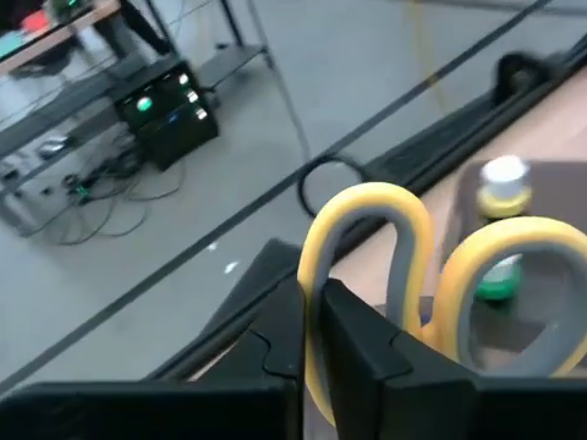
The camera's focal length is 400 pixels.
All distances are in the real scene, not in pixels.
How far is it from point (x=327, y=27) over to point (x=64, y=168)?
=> 2.26 m
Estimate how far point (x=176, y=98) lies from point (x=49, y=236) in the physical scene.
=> 1.10 m
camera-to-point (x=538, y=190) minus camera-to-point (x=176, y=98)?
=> -1.89 m
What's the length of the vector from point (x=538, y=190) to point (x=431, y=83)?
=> 2.01 m
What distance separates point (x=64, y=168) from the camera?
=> 2.81 m
